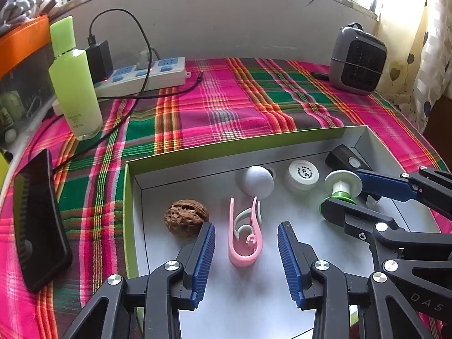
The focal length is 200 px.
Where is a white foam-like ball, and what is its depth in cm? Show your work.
Pixel: (254, 181)
Edge pixels: (243, 174), (273, 190)
Size in the image = √((273 − 243)² + (190 − 174)²) = 34 px
True size ≈ 2.5 cm
Distance = focal length × true size ÷ size in the image = 200 × 2.5 ÷ 34 = 14.7 cm
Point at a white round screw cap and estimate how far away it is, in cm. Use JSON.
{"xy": [303, 175], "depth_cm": 15.4}
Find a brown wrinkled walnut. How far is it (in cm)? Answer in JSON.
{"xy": [186, 218], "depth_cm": 11.7}
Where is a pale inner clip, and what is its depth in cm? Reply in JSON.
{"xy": [242, 227], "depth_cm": 12.7}
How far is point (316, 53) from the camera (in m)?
0.479
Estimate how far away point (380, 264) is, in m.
0.073
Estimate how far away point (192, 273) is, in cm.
7.2
